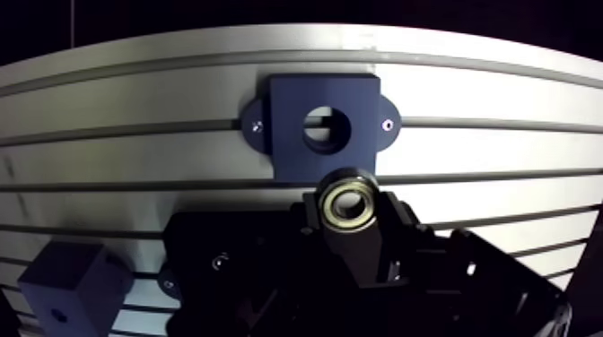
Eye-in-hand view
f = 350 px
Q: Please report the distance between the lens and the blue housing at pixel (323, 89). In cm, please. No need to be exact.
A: I'd say 22cm.
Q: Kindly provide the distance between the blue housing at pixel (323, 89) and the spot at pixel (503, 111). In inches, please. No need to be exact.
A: About 7in, straight-line.
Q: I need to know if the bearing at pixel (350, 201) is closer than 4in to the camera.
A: No.
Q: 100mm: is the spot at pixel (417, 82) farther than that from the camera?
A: Yes.
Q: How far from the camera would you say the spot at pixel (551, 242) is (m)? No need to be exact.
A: About 0.32m from the camera.
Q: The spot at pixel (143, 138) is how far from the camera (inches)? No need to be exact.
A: It's 10in away.
